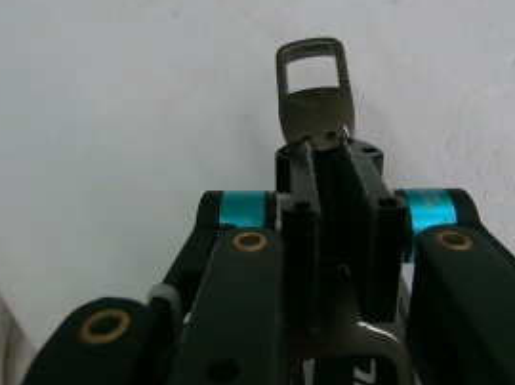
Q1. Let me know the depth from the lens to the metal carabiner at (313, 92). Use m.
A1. 0.124 meters.

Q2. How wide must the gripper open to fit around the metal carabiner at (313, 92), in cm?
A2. 2.1 centimeters.

